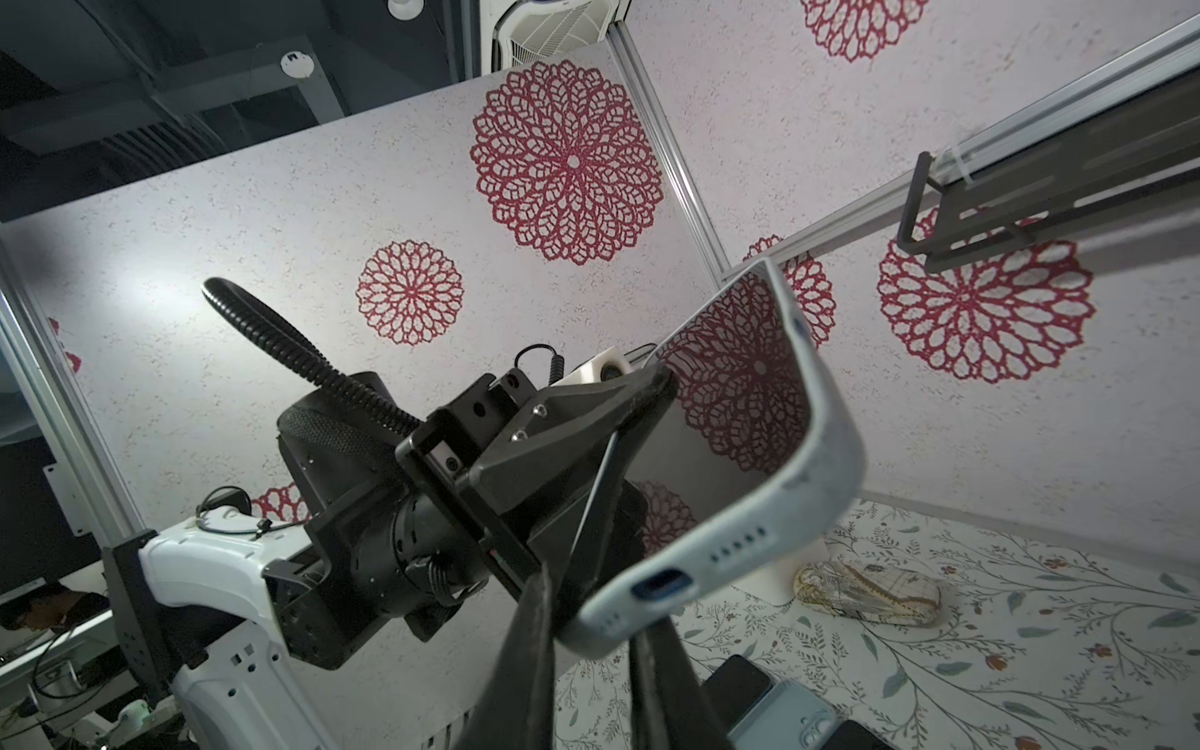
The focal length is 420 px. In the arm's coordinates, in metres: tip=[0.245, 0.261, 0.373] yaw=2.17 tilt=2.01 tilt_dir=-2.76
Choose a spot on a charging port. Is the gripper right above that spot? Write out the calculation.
Charging port: pixel (660, 582)
Spot straight below the gripper: below the image
Error right in the image ≈ 0.016 m
Error up in the image ≈ -0.017 m, after correcting for the viewing angle (in raw pixels, the point is above the landing spot)
Image right, in the arm's axes = (cos(yaw), sin(yaw)) = (cos(2.17), sin(2.17)) = (-0.564, 0.826)
Image up, in the arm's axes = (-sin(yaw), cos(yaw)) = (-0.826, -0.564)
Move = error right × image right + error up × image up = 0.016 × (-0.564, 0.826) + (-0.017) × (-0.826, -0.564) = (0.005, 0.023) m
New position = tip + move = (0.245, 0.261) + (0.005, 0.023) = (0.250, 0.284) m
Length of the move = √(0.005² + 0.023²) = 0.024 m
Lined up (within 0.02 m)? 0.024 ≥ 0.02, so no
